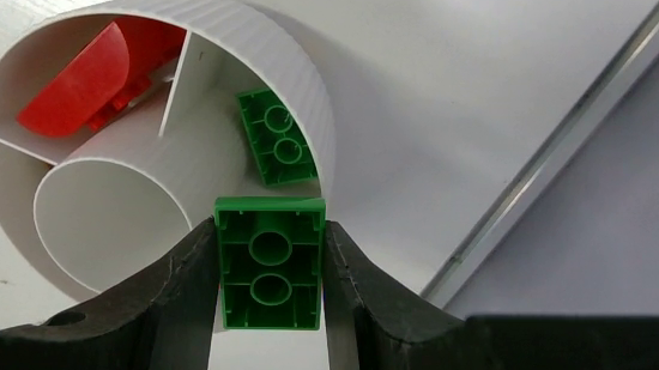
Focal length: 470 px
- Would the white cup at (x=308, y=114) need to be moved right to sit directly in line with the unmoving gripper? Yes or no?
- No
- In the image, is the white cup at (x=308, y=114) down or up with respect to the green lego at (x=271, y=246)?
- Up
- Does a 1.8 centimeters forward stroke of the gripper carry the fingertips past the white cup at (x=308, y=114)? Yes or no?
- No
